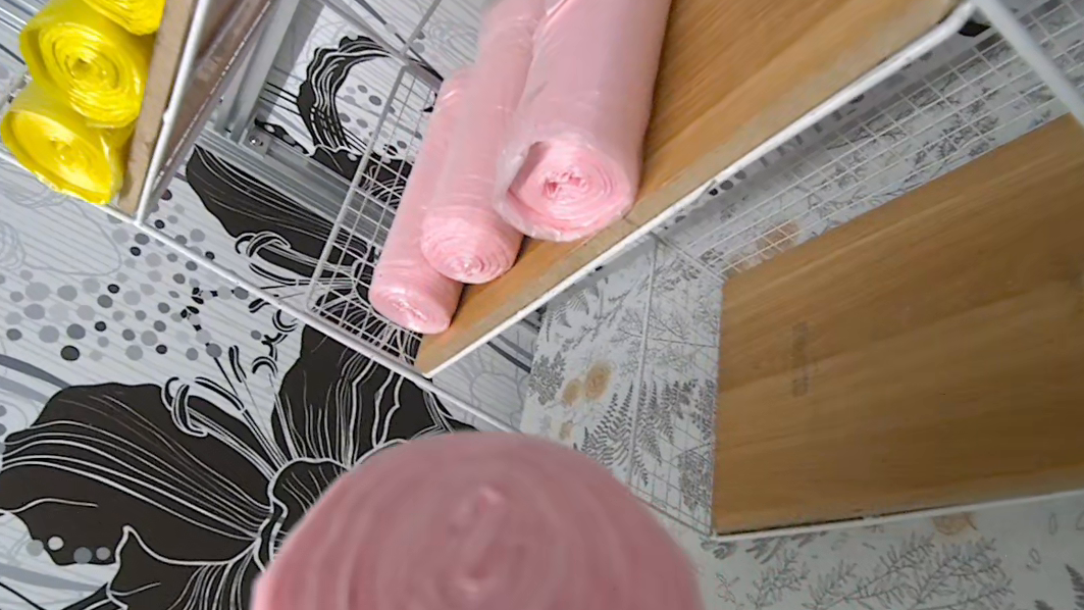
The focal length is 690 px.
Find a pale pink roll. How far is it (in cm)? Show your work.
Position in the image: (570, 163)
Edge pixels: (534, 48), (656, 71)
Size in pixels = sqrt((656 - 534)^2 + (71 - 48)^2) = 124 px
Physical size: about 4.7 cm
Depth = focal length * physical size / size in pixels = 690 * 4.7 / 124 = 26.2 cm
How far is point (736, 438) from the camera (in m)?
0.478
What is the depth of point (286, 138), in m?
0.764
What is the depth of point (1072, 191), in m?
0.353
